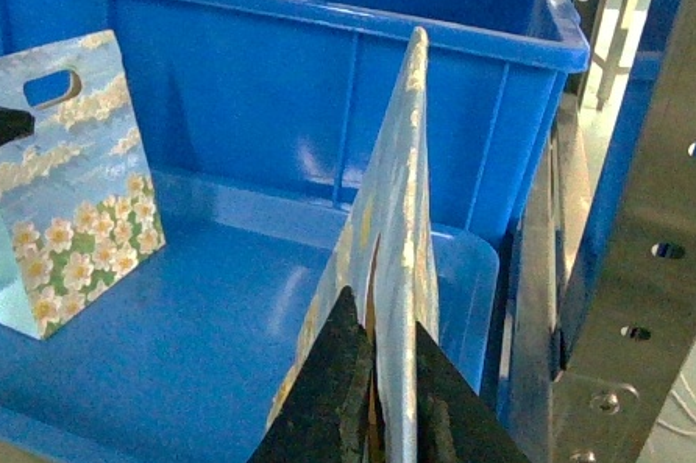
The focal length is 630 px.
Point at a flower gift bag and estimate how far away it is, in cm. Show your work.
Pixel: (60, 186)
Edges: (23, 51), (75, 315)
Apparent span = √((75 - 23)² + (315 - 51)²) = 269 px
True span ≈ 15.7 cm
Distance = focal length × true span / apparent span = 630 × 15.7 / 269 = 36.8 cm
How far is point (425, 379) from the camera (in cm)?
7.7
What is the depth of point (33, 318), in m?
0.348
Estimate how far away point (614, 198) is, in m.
0.262
